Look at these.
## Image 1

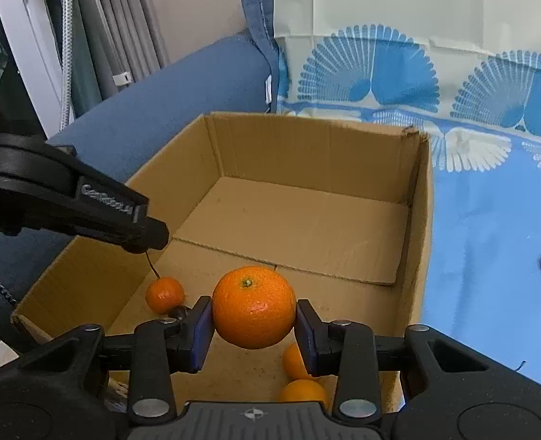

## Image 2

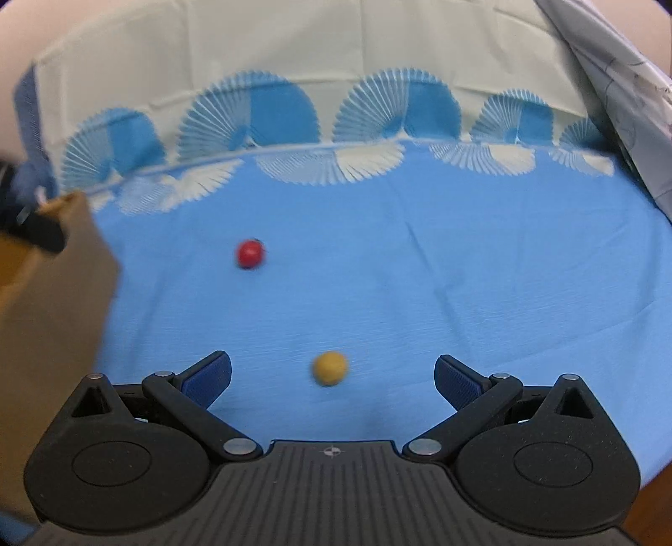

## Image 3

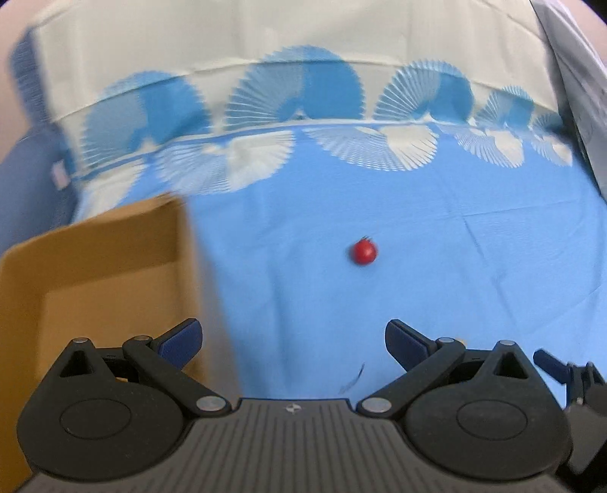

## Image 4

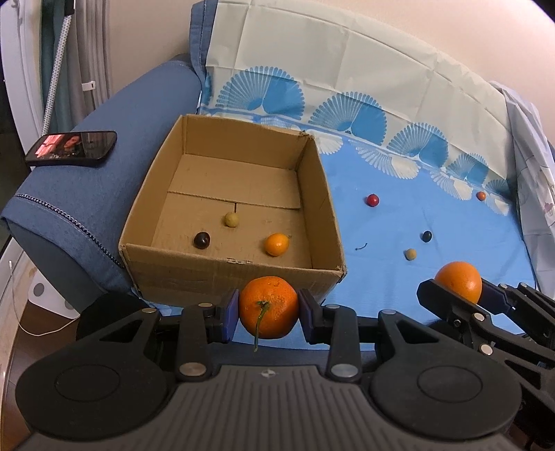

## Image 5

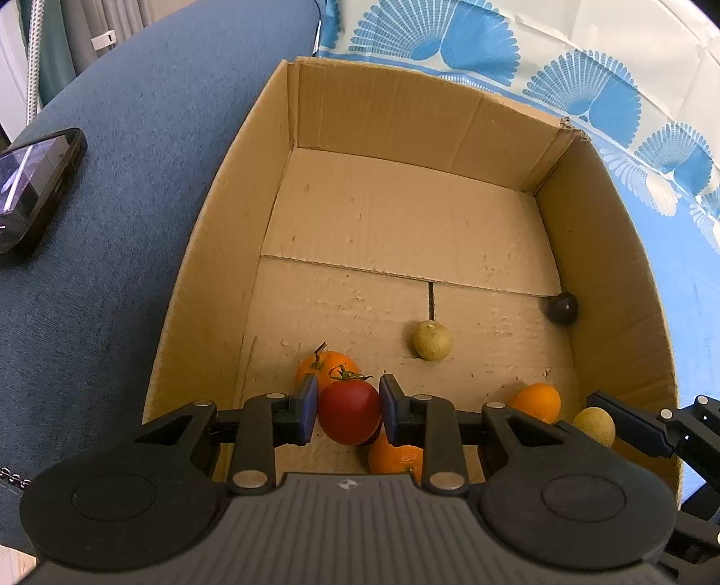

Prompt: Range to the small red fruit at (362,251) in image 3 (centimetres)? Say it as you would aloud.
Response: thirty-four centimetres

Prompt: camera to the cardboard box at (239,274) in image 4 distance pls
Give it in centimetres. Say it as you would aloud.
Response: thirty centimetres

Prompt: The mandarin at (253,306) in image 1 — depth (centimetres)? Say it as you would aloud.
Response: twelve centimetres

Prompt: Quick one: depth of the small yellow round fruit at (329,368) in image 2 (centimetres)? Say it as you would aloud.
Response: twenty-three centimetres

